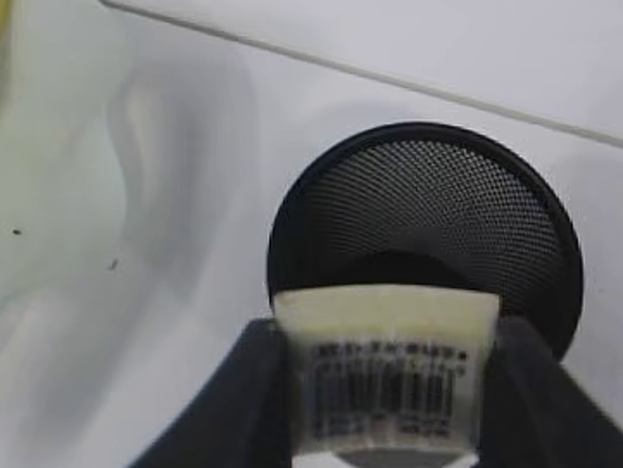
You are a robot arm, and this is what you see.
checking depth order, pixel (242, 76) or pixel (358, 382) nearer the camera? Of pixel (242, 76) and pixel (358, 382), the shallower in depth is pixel (358, 382).
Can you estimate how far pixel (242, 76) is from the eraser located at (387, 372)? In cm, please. The distance from the eraser located at (387, 372) to pixel (242, 76) is 26.7 cm.
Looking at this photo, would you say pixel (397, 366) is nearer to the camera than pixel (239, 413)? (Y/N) N.
